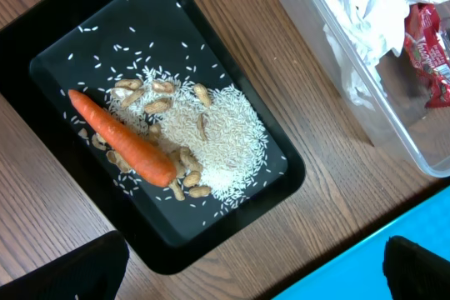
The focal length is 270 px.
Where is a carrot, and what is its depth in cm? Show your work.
Position in the image: (151, 163)
Opposite edges: (73, 105), (172, 179)
Size in pixels = √((172 − 73)² + (179 − 105)²) = 124 px
Physical size ≈ 12.3 cm
Depth = focal length × physical size / size in pixels = 270 × 12.3 / 124 = 26.8 cm
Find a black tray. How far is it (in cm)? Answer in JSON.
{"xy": [42, 30], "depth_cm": 25.4}
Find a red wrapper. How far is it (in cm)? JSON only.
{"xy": [443, 80], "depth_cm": 24.4}
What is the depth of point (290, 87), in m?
0.295
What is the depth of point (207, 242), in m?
0.296
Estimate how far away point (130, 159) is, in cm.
26.3
